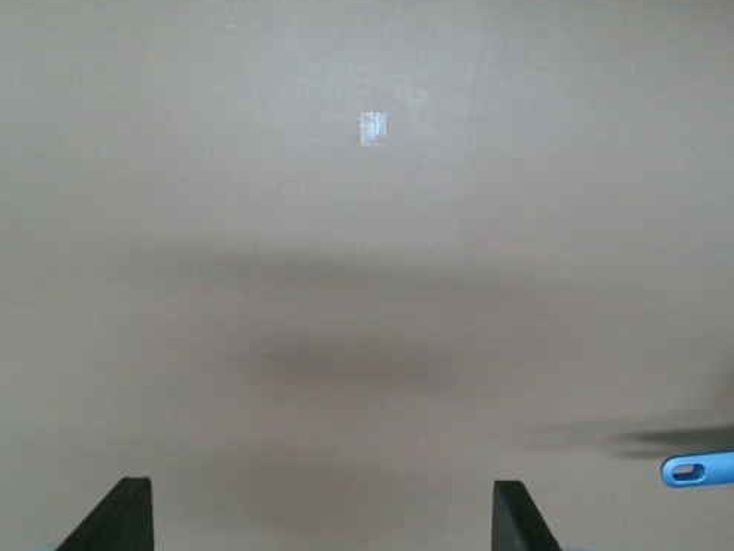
Euclidean distance pixel x=515, y=84 to pixel x=518, y=211 (cm)	11.7
Euclidean pixel x=90, y=105–pixel x=585, y=38 (cm)	46.1
pixel x=32, y=480 or pixel x=585, y=38 nearer camera	pixel x=585, y=38
